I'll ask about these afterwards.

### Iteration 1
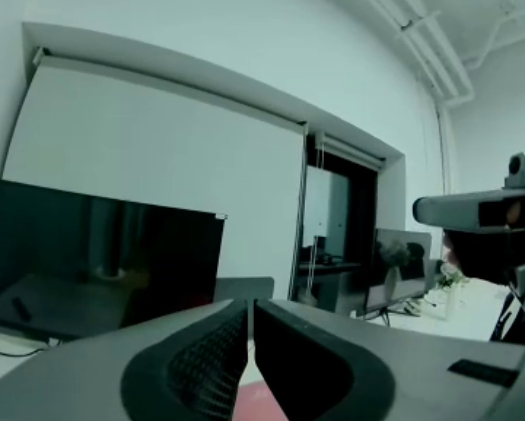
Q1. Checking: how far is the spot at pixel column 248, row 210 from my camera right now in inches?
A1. Roughly 39.9 inches from the viewpoint.


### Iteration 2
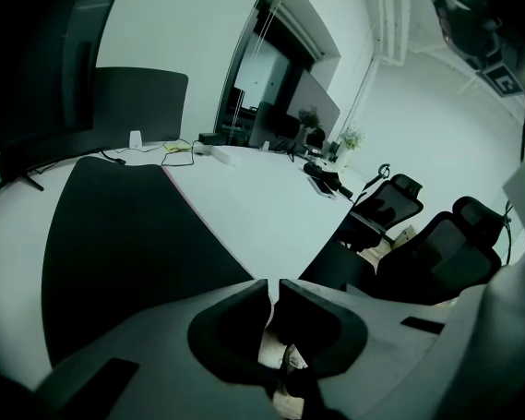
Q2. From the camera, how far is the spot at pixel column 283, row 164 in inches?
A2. 27.3 inches or so.

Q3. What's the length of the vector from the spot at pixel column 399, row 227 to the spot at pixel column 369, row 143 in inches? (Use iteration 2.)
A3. It's about 74.8 inches.

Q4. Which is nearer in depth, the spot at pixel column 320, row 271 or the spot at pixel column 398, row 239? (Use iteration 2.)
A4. That would be the spot at pixel column 320, row 271.

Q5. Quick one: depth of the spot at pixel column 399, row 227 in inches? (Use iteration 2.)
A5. It's about 86.2 inches away.

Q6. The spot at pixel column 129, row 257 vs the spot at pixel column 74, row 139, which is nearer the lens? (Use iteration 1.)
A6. The spot at pixel column 129, row 257 is closer.

